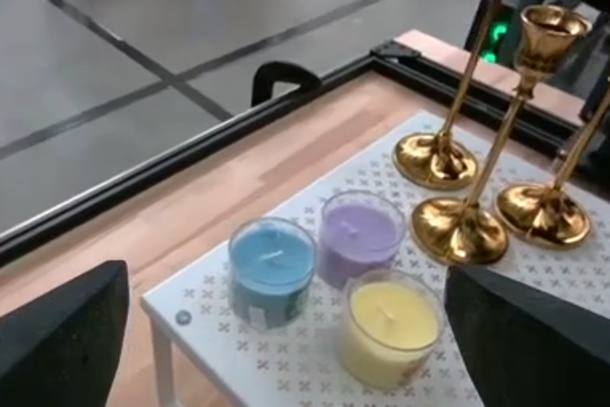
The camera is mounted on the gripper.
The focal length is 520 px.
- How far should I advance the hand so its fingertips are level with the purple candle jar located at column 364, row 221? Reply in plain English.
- The remaining forward travel before the fingers are even with the purple candle jar located at column 364, row 221 is 20.1 cm.
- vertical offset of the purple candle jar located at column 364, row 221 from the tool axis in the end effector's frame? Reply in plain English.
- The TCP, moving up or down in gripper coordinates to center on the purple candle jar located at column 364, row 221, needs to go 6.6 cm down.
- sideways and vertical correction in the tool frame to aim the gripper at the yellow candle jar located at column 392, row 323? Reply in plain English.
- The in-plane displacement from the gripper axis to the yellow candle jar located at column 392, row 323 amounts to 6.8 cm to the right and 9.4 cm down.
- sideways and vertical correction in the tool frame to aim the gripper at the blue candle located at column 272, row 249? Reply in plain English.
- The sideways and vertical offset from the gripper's axis to the blue candle located at column 272, row 249 is 0.8 cm to the right and 7.4 cm down.
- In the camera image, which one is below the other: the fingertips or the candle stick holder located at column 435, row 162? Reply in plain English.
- The fingertips appear below the candle stick holder located at column 435, row 162 in the camera image.
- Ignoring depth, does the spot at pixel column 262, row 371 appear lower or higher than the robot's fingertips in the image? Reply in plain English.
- In the image, the spot at pixel column 262, row 371 appears lower than the robot's fingertips.
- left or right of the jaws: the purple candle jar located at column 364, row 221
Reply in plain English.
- Aligning the TCP with the purple candle jar located at column 364, row 221 requires a shift to the right.
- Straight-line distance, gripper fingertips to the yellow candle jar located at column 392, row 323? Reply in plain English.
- The gap from the gripper tips to the yellow candle jar located at column 392, row 323 is around 17.6 cm.
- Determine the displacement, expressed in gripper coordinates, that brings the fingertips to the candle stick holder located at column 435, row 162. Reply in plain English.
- Using the gripper's own axes, the move from the fingertips to the candle stick holder located at column 435, row 162 is 14.4 cm to the right, 5.5 cm down and 29.9 cm forward.
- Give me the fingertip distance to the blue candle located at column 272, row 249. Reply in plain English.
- Measured at the fingertips, my distance to the blue candle located at column 272, row 249 is 19.1 cm.
